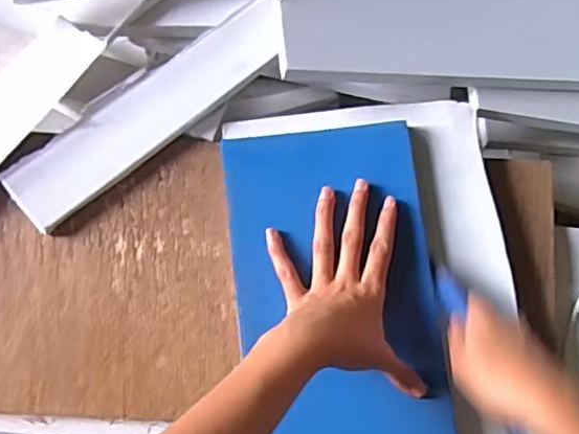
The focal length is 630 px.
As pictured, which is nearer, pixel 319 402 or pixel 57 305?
pixel 319 402

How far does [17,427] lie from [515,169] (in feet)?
1.47

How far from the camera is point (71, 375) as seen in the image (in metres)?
0.50

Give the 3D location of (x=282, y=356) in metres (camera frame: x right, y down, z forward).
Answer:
(-0.004, 0.080, 0.357)

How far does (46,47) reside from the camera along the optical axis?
1.778 feet

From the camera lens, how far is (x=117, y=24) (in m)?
0.55

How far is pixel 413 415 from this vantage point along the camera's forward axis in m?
0.45

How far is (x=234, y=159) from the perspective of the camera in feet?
1.66

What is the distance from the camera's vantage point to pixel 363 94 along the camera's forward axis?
0.58 m

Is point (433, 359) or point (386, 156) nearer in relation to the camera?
point (433, 359)

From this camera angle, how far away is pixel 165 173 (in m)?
0.53

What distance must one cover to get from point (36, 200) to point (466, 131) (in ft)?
1.15

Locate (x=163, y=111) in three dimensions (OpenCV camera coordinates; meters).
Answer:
(-0.102, -0.087, 0.538)

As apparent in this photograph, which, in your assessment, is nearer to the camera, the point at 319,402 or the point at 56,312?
the point at 319,402

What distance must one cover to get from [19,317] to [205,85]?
237mm

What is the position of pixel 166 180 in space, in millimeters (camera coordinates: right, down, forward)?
(-99, -29, 532)

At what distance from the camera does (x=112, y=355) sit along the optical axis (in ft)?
1.64

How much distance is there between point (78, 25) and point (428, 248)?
13.40 inches

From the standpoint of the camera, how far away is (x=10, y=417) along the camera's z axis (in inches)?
19.85

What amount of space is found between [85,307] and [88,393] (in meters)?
0.07

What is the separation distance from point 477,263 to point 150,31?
0.34 meters
